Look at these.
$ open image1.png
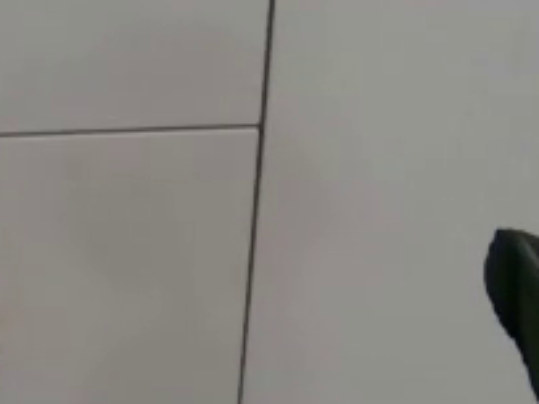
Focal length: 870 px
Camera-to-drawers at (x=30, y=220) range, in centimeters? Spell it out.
forty-one centimetres
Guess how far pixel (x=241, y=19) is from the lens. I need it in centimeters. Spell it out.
thirty-seven centimetres
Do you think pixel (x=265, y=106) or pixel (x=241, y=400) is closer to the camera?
pixel (x=265, y=106)
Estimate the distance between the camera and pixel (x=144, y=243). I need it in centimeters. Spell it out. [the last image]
forty-four centimetres
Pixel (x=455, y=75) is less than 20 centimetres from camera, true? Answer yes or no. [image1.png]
no
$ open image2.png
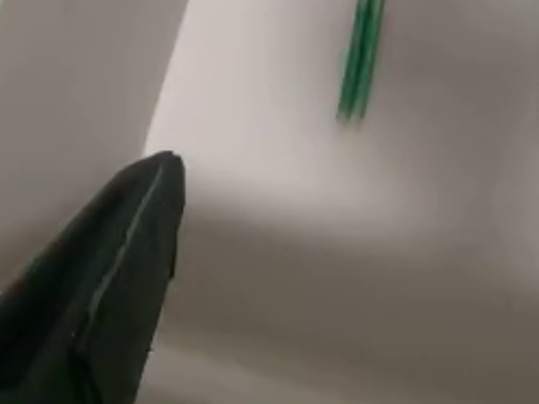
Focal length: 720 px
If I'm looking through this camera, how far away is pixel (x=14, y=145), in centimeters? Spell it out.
thirty-two centimetres
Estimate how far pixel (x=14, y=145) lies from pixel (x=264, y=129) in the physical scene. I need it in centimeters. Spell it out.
thirteen centimetres
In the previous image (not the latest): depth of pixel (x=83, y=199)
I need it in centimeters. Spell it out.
forty-one centimetres
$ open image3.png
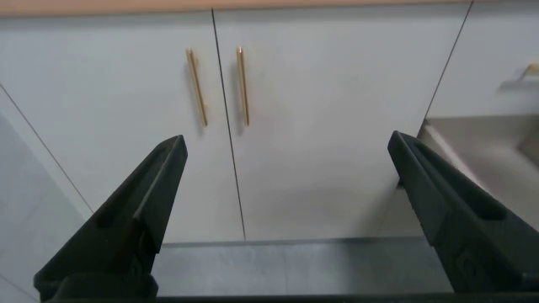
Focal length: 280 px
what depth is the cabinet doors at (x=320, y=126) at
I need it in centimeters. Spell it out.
fifty-seven centimetres
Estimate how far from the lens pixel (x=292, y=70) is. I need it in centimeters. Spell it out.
forty-eight centimetres
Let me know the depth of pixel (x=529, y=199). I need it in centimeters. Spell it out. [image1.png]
forty-seven centimetres
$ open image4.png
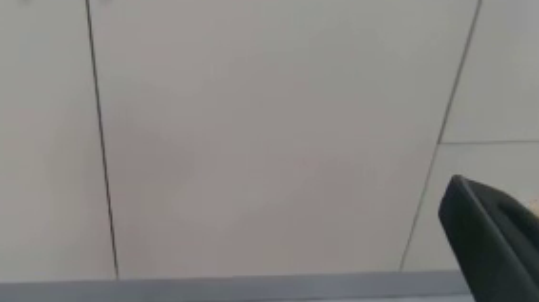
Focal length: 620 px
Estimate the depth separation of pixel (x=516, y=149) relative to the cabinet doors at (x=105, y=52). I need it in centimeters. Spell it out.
eighteen centimetres
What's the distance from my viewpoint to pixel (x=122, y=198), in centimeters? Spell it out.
seventy-eight centimetres
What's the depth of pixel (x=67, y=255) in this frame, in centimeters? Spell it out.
eighty-two centimetres
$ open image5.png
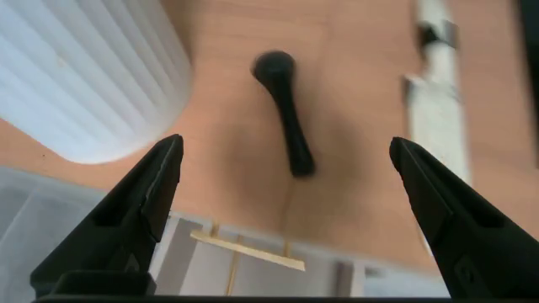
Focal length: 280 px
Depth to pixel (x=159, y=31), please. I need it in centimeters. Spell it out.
twenty-three centimetres
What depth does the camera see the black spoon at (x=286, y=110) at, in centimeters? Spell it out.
twenty-nine centimetres
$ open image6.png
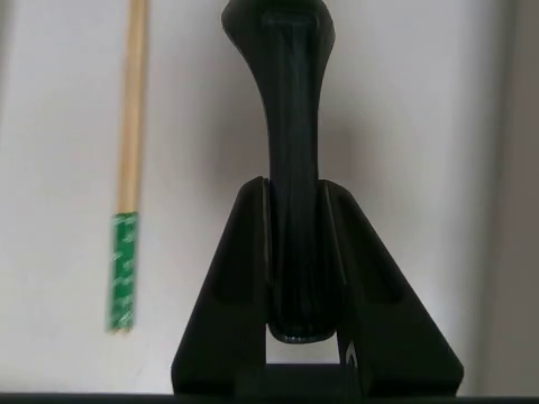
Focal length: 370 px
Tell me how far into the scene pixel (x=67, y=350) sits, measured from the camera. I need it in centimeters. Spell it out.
twenty-four centimetres
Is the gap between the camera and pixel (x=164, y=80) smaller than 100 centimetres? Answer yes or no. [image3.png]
yes
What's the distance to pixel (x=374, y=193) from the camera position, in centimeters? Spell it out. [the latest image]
twenty-three centimetres
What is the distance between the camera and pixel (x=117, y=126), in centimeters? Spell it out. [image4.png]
seventy-two centimetres
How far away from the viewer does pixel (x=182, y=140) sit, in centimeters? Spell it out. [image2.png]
forty-two centimetres
